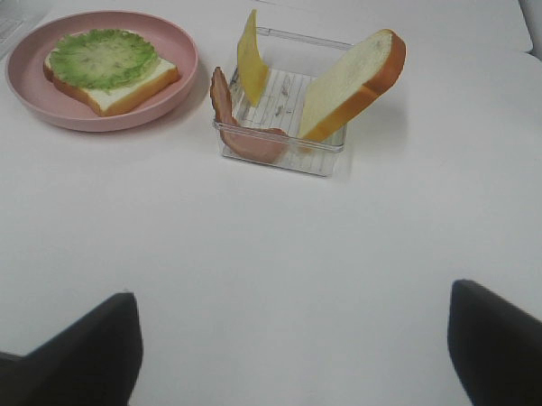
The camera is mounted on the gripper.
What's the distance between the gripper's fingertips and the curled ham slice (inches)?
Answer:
14.0
